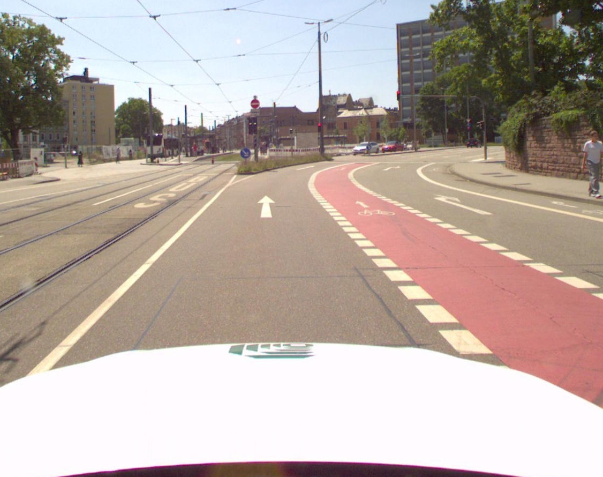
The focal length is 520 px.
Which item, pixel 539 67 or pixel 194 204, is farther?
pixel 539 67

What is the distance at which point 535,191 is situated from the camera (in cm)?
1687

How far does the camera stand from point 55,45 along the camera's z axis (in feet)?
232

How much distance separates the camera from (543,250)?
26.2ft

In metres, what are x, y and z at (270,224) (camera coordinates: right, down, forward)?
(-0.67, -0.32, 10.64)

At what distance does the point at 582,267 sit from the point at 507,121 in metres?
22.5

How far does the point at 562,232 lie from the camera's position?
953 centimetres

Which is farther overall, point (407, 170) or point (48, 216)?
point (407, 170)

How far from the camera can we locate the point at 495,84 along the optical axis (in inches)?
1460

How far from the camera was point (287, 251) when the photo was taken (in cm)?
802

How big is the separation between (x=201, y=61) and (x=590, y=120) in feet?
52.8

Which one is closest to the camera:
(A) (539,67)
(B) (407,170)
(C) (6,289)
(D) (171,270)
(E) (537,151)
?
(C) (6,289)

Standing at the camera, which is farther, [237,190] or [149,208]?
[237,190]

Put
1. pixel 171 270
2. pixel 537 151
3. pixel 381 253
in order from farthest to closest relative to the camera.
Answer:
pixel 537 151 → pixel 381 253 → pixel 171 270

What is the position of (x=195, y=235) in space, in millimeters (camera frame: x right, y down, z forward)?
(-1961, -77, 9410)

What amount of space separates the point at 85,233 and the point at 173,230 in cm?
166

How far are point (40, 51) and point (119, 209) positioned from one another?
222 feet

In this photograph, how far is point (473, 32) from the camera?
38427mm

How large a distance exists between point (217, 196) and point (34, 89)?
65.6 meters

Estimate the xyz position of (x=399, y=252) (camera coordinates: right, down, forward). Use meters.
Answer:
(1.39, 0.16, 7.83)

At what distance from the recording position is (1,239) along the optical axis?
9.71m

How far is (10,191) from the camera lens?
22633 millimetres

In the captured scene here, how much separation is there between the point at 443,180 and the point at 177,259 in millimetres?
18148
